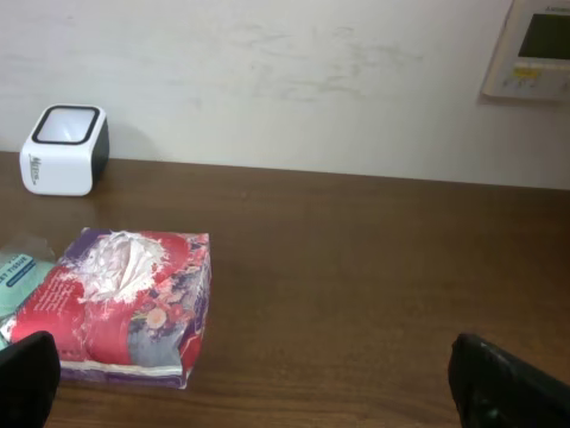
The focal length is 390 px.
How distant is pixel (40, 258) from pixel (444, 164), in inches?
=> 23.2 inches
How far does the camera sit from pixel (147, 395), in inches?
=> 10.2 inches
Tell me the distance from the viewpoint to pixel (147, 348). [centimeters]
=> 24.2 centimeters
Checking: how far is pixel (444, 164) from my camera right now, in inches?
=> 25.4 inches
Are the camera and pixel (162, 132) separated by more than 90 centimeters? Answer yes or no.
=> no
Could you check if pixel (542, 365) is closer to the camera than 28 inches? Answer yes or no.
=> yes
